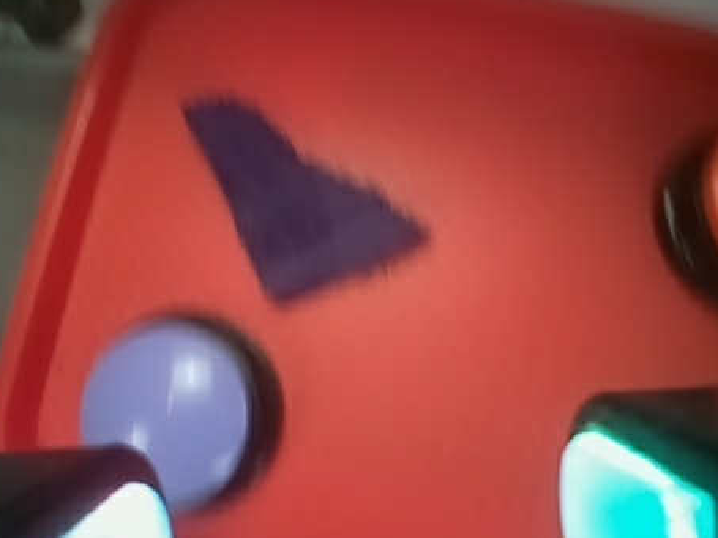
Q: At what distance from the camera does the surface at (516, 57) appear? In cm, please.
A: 26.3cm
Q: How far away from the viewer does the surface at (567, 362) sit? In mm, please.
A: 231mm
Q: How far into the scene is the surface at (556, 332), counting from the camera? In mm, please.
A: 234mm
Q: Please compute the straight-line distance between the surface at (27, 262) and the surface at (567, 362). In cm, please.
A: 25.7cm
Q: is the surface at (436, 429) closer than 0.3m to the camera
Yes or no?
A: yes
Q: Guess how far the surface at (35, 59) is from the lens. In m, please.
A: 0.284m
